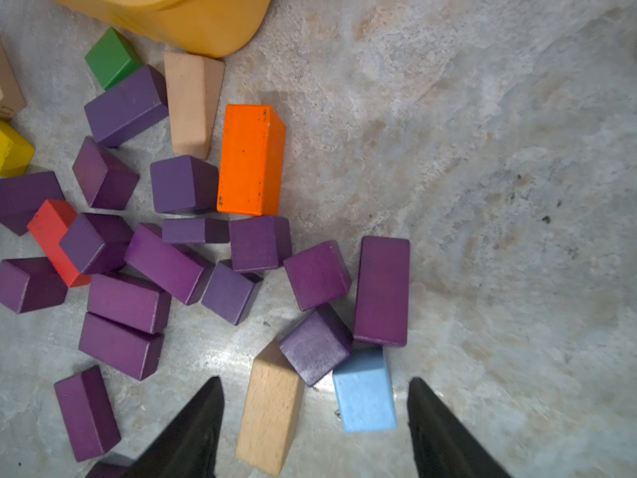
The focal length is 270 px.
The blue block has a width of 33 mm.
distance from the purple cube at (315,345) to the tan bar at (271,409) is roughly 48 mm
The estimated depth of the purple cube from the camera is 160 mm.
